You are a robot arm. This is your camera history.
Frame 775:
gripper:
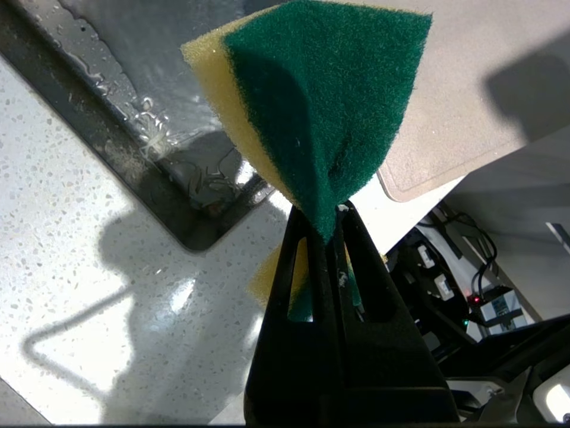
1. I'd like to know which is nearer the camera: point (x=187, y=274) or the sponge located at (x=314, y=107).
the sponge located at (x=314, y=107)
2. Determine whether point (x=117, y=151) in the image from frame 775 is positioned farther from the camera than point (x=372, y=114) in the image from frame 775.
yes
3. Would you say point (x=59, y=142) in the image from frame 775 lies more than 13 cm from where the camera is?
yes
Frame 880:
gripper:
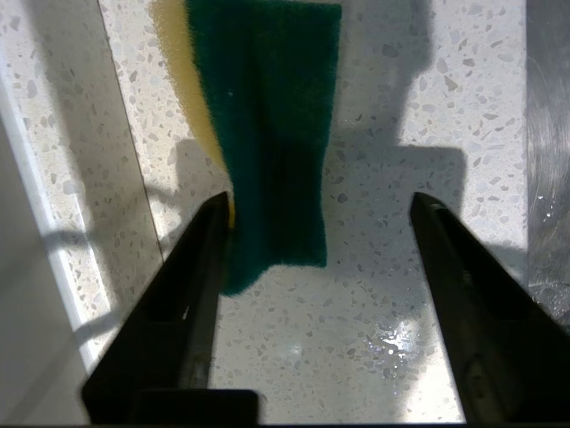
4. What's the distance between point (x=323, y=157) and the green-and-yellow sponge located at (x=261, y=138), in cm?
~3.3 cm
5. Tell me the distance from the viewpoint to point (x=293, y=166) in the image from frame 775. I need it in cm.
~8.2 cm
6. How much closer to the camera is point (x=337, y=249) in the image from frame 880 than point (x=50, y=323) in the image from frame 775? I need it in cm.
11.3 cm
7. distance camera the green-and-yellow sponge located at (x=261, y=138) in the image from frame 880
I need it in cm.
~13.0 cm
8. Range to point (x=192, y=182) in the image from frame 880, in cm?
~16.3 cm
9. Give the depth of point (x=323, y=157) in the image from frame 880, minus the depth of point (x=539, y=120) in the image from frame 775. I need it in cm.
-17.6 cm
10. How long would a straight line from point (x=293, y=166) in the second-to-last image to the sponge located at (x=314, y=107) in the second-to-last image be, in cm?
~1.3 cm
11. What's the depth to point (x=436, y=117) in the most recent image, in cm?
~14.9 cm
